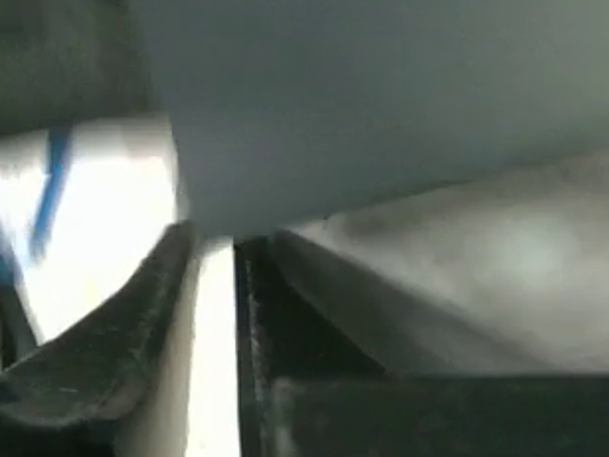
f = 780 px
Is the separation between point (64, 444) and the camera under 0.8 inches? No
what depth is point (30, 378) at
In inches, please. Roughly 3.0 inches.
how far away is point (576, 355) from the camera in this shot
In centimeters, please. It's about 9.4 centimeters away.
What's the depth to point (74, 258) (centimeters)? Roughly 27.7 centimeters.
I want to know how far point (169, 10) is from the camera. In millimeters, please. Close to 116 millimeters.
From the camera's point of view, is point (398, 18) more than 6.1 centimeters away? Yes
